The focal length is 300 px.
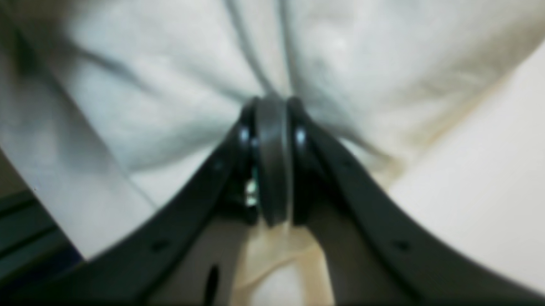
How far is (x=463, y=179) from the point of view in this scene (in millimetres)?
129

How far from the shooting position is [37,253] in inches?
9.88

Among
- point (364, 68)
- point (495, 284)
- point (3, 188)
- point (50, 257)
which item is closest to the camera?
point (495, 284)

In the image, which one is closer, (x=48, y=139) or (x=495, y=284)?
(x=495, y=284)

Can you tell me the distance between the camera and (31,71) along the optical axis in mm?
161

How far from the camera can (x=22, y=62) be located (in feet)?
0.529

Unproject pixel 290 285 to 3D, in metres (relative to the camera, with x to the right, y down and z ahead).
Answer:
(0.010, 0.068, 0.158)

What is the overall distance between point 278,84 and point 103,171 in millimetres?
108

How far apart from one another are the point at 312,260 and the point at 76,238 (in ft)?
0.444

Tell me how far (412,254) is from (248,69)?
0.096 meters

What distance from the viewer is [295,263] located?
6.08 inches

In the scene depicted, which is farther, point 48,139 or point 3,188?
point 3,188

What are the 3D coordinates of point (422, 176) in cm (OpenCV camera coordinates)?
(6.6, 1.0, 13.1)

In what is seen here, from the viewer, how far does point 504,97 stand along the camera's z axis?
0.390 ft

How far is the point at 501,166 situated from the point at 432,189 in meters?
0.030

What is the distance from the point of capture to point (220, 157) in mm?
90

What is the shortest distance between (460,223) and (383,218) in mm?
93

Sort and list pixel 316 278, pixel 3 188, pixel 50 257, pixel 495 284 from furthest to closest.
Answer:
pixel 3 188
pixel 50 257
pixel 316 278
pixel 495 284

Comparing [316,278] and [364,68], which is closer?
[364,68]

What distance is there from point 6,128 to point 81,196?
57 millimetres

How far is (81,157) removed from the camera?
167mm

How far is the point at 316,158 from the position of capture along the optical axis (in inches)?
3.53

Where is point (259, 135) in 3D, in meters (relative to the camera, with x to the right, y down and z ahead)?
(-0.004, -0.006, 0.095)
